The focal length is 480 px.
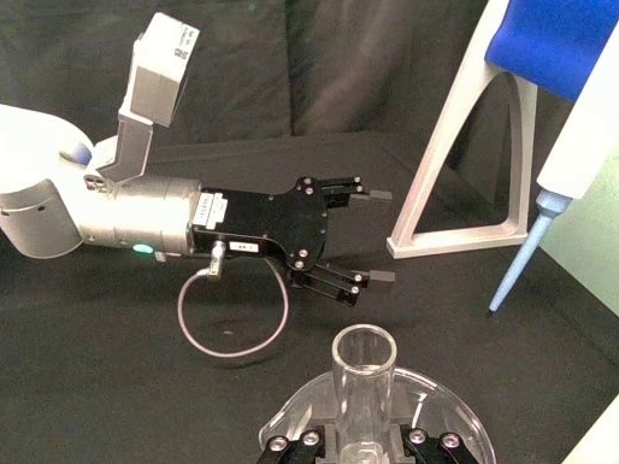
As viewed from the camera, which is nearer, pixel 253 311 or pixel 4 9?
pixel 253 311

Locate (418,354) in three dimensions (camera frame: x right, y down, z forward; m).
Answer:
(0.093, 0.104, 0.396)

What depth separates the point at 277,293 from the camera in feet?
1.484

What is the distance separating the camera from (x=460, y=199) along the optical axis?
2.021 feet

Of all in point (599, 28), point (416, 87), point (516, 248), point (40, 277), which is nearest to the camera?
point (599, 28)

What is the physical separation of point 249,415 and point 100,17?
564mm

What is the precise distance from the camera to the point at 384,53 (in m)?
0.738

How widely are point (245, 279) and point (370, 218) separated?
7.12 inches

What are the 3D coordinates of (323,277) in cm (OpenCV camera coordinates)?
(1.0, 3.3, 33.7)

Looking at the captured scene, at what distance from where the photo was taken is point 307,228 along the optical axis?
348mm

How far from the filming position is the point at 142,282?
46.5 cm

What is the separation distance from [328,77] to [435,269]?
0.393m

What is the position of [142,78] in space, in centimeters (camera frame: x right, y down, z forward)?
(-8.2, -7.5, 23.8)

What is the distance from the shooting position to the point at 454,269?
49.4 cm

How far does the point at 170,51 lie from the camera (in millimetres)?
237

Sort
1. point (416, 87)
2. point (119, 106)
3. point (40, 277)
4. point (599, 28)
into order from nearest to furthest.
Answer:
point (599, 28), point (40, 277), point (119, 106), point (416, 87)

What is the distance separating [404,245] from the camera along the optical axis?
506mm

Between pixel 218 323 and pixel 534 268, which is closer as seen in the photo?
pixel 218 323

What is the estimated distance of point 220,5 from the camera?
0.661 metres

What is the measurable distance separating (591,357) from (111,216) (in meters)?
0.402

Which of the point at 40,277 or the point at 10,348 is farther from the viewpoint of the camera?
the point at 40,277

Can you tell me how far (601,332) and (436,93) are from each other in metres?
0.490

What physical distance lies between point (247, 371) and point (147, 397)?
0.251 feet
